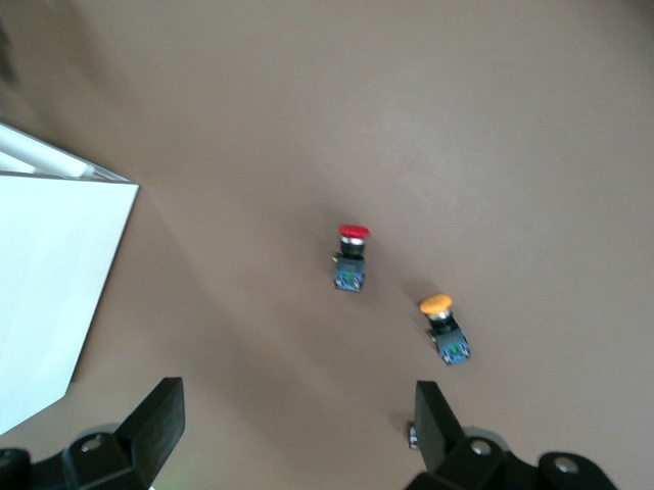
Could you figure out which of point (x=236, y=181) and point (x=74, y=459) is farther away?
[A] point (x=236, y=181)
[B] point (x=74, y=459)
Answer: A
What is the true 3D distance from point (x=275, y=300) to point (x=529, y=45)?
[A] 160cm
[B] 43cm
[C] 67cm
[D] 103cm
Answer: B
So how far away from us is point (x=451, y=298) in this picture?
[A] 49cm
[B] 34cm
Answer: A
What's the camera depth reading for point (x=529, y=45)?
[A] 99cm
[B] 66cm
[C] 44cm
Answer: C
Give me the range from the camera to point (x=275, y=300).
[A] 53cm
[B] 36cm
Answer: A
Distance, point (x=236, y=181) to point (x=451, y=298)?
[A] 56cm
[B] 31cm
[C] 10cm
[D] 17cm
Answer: B
